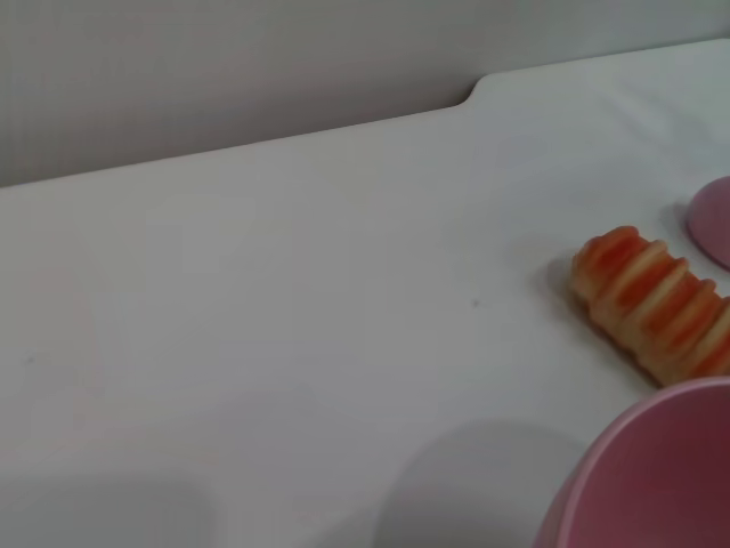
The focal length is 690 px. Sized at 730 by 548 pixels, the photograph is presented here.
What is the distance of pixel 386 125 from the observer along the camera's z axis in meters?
0.42

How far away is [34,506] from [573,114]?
1.396 ft

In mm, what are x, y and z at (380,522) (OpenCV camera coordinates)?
(9, 90, 257)

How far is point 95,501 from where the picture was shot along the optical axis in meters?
0.23

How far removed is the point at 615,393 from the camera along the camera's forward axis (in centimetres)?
33.7

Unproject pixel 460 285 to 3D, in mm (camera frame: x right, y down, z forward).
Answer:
(52, 5, 352)

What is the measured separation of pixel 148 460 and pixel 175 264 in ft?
0.30

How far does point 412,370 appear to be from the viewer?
308mm

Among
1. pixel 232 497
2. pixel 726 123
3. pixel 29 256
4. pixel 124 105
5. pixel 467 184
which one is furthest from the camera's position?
pixel 726 123

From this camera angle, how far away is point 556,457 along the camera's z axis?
0.30 metres

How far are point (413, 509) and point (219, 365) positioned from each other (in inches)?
3.69

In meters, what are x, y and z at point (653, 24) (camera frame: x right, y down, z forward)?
(0.251, -0.214, 0.595)

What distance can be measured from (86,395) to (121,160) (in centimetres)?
14.9

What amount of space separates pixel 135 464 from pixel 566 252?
0.26 metres

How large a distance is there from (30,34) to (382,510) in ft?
0.77

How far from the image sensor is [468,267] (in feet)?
1.19

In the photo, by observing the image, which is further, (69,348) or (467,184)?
(467,184)

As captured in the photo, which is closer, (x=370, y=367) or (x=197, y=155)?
(x=370, y=367)

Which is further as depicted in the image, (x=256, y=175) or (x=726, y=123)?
(x=726, y=123)

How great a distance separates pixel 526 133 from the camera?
1.534ft

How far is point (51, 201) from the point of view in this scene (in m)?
0.31

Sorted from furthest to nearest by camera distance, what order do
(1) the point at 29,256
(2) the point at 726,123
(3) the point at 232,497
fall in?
(2) the point at 726,123, (1) the point at 29,256, (3) the point at 232,497

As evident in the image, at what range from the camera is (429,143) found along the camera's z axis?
0.42 meters
